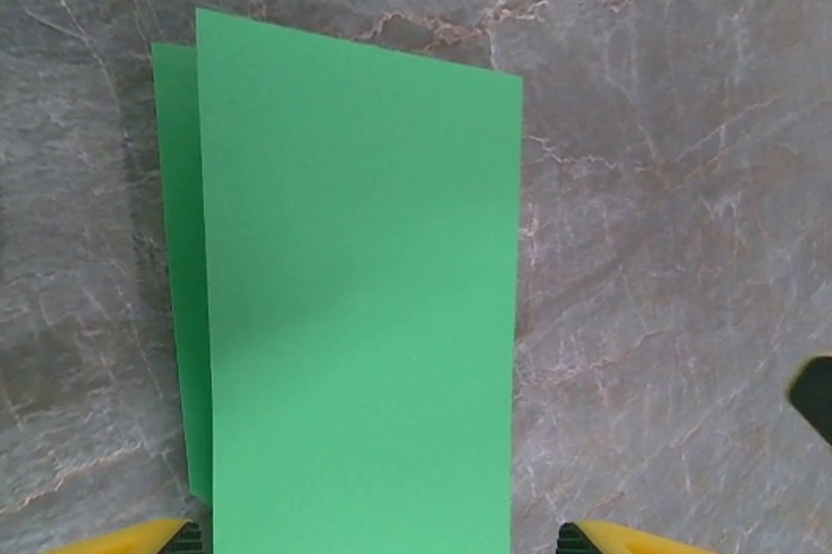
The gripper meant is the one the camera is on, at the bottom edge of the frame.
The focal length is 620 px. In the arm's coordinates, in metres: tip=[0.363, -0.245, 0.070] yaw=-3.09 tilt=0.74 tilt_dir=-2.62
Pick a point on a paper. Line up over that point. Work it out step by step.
Paper: at (356, 381)
Spot straight below the gripper: (255, 472)
Error right in the picture ≈ 0.025 m
Error up in the picture ≈ 0.015 m
Picture right, in the arm's axes = (cos(yaw), sin(yaw)) = (cos(-3.09), sin(-3.09)) = (-0.999, -0.052)
Picture up, in the arm's axes = (-sin(yaw), cos(yaw)) = (0.052, -0.999)
Move = error right · picture right + error up · picture up = 0.025 · (-0.999, -0.052) + 0.015 · (0.052, -0.999) = (-0.024, -0.016) m
New position = tip + move = (0.363, -0.245) + (-0.024, -0.016) = (0.339, -0.261) m
Distance to move = √((-0.024)² + (-0.016)²) = 0.029 m
Lined up before moving (within 0.02 m)? 0.029 ≥ 0.02, so no
